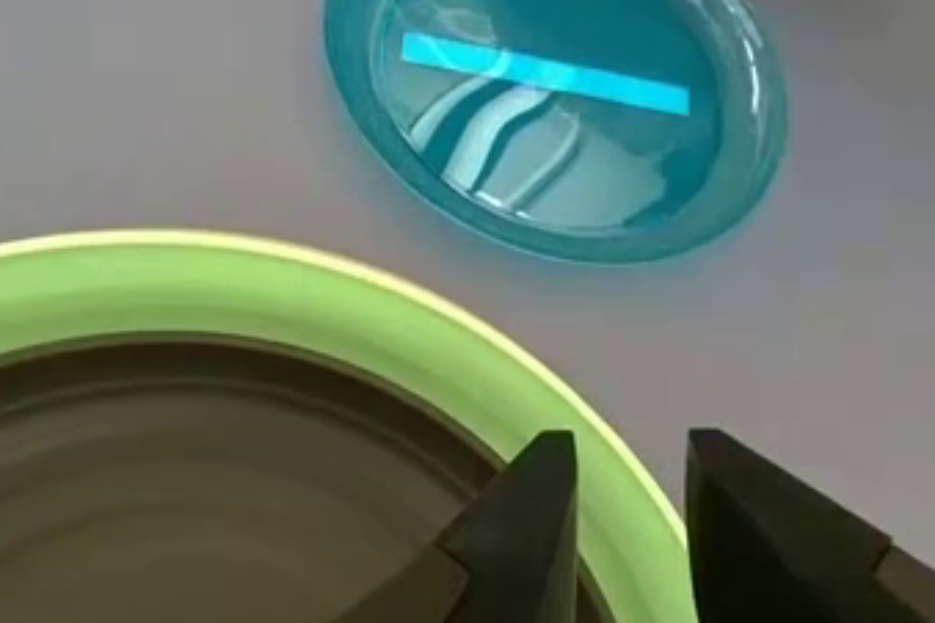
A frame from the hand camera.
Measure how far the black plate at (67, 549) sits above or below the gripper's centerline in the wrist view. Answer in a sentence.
Viewed through the wrist-mounted camera, the black plate at (67, 549) is displaced vertically from the gripper's boresight by 6.7 centimeters down.
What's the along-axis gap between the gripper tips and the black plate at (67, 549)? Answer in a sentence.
The along-axis distance from the fingertips to the black plate at (67, 549) works out to 7.7 centimeters.
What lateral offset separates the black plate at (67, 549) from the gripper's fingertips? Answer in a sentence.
Relative to the jaws, the side-to-side position of the black plate at (67, 549) is 12.0 centimeters to the left.
